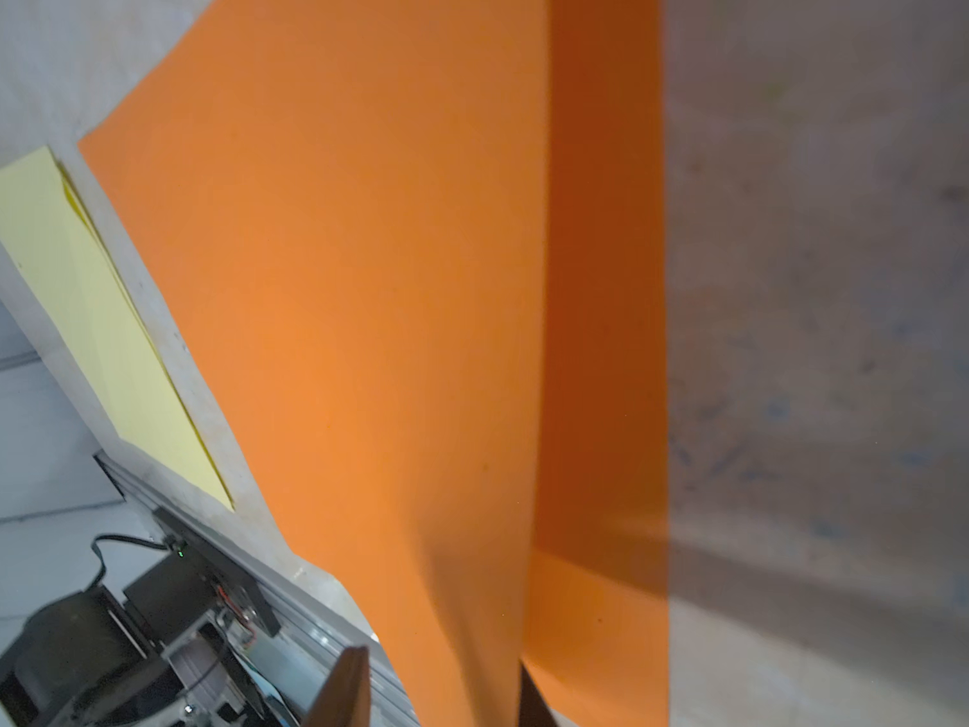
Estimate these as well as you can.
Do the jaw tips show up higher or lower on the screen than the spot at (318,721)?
Higher.
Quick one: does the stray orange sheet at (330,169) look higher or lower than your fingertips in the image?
Higher.
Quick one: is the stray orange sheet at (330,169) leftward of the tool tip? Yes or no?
Yes.
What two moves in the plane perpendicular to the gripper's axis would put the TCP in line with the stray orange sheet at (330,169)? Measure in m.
0.019 left, 0.088 up
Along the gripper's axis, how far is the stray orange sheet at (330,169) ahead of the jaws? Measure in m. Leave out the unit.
0.025
